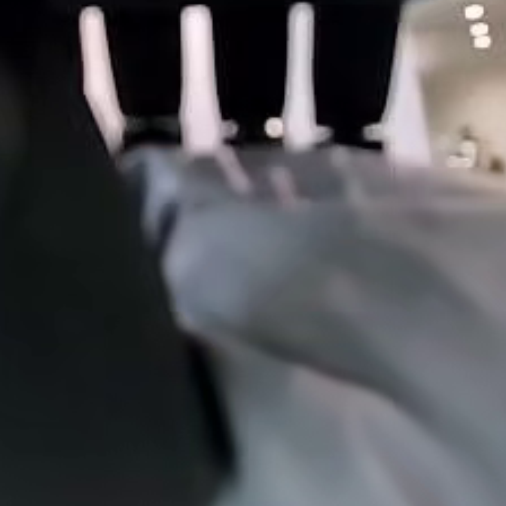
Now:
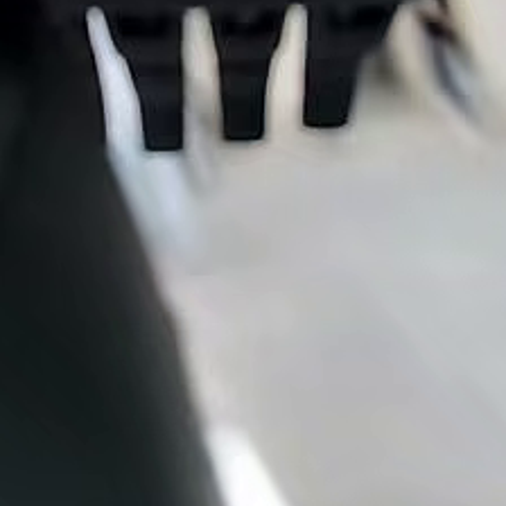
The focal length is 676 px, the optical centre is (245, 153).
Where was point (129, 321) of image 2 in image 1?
on the gripper
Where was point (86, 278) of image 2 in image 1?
on the gripper
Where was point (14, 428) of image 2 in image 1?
on the gripper
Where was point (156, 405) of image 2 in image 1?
on the gripper
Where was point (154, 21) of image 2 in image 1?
on the gripper
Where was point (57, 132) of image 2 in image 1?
on the gripper
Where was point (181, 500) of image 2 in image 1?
on the gripper
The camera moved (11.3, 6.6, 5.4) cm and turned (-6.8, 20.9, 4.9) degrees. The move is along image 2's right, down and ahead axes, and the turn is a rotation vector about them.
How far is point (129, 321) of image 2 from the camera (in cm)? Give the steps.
Match in image 1: it moves with the camera, so can't triangulate
Depth by eye ~ 7.8 cm
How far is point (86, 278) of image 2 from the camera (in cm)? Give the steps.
Match in image 1: it moves with the camera, so can't triangulate
Depth by eye ~ 7.4 cm
